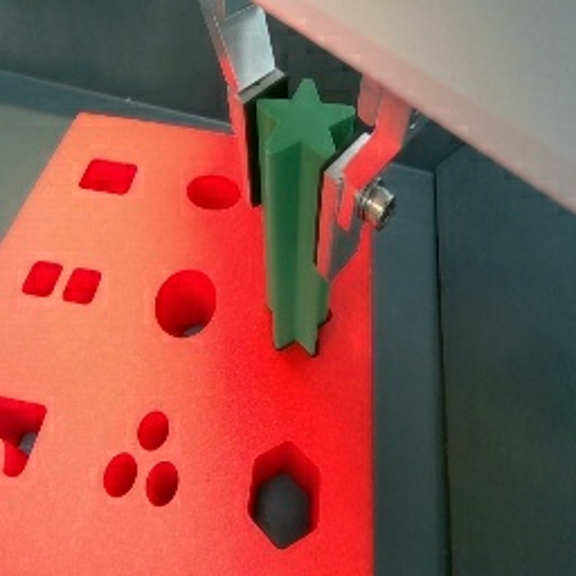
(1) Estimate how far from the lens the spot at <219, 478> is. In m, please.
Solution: Its depth is about 0.163m.
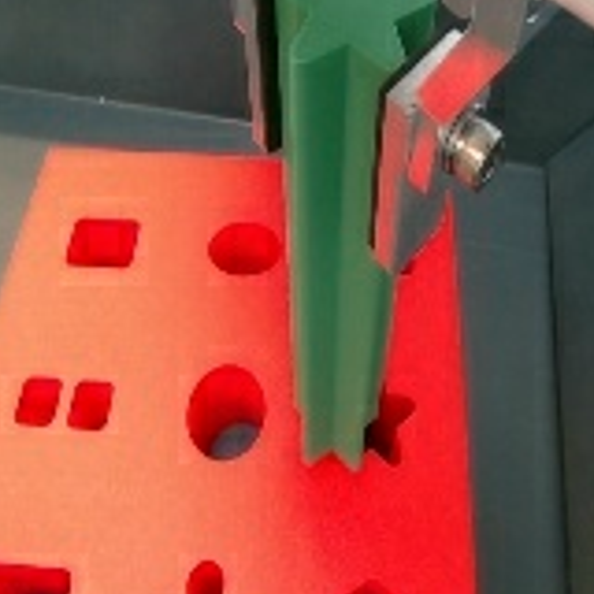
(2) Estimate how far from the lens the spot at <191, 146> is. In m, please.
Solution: Its depth is about 0.399m.
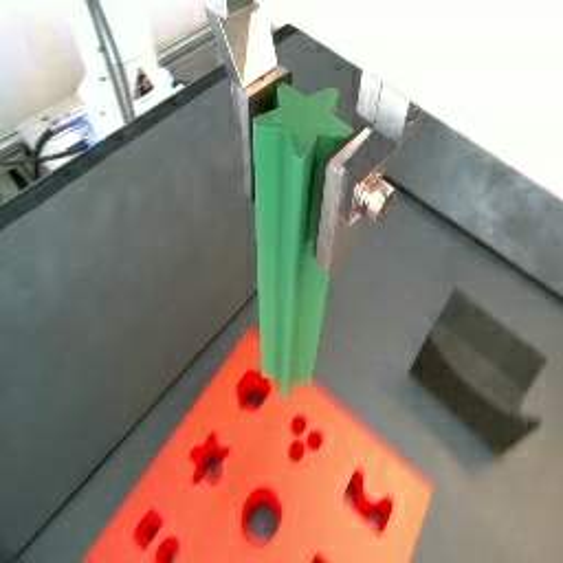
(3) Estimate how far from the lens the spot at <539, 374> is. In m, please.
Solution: Its depth is about 0.438m.
